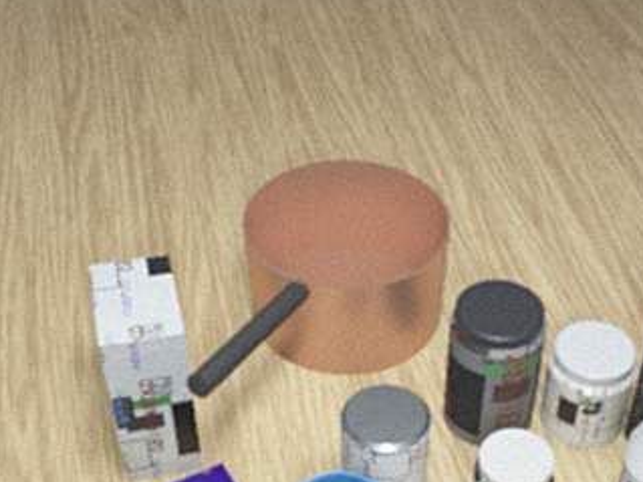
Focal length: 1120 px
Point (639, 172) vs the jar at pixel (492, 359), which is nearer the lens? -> The jar at pixel (492, 359)
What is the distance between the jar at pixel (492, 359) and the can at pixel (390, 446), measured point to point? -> 12.4 cm
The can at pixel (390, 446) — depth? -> 87.9 cm
